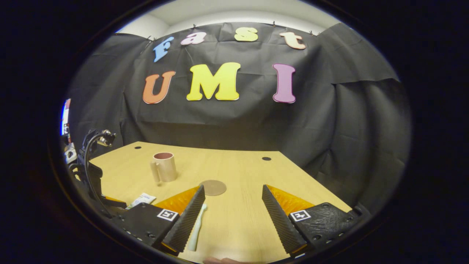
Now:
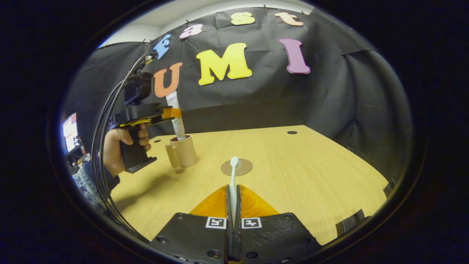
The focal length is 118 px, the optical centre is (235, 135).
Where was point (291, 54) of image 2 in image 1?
[280, 82]
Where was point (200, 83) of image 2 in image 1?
[188, 97]
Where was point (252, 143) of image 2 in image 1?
[228, 165]
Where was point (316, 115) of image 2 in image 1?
[292, 143]
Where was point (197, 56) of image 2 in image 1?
[191, 69]
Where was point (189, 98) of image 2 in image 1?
[175, 111]
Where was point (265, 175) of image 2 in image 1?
[236, 198]
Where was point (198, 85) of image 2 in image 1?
[186, 99]
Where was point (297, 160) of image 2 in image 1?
hidden
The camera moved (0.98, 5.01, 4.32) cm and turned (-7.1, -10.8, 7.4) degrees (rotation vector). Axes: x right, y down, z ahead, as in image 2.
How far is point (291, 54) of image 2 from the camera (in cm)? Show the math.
Match in image 1: (280, 82)
Lens distortion: too large to triangulate
Depth ≈ 44.4 cm
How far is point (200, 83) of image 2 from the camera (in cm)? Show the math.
Match in image 1: (188, 97)
Lens distortion: too large to triangulate
Depth ≈ 66.8 cm
